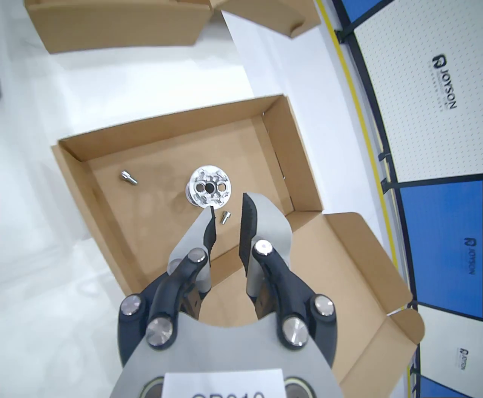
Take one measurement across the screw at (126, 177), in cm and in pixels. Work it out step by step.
Physical size: about 2.4 cm
Endpoints: (121, 172), (135, 184)
Size in the image = sqrt((135 - 121)^2 + (184 - 172)^2) = 18 px
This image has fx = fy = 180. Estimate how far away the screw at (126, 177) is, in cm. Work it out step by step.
Distance from the camera = focal length * physical size / size in the image = 180 * 2.4 / 18 = 24.0 cm
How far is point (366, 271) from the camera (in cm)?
29.0
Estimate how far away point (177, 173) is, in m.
0.270
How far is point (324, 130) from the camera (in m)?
1.384
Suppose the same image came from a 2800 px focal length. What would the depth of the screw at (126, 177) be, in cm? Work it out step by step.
Distance from the camera = focal length * physical size / size in the image = 2800 * 2.4 / 18 = 373.3 cm
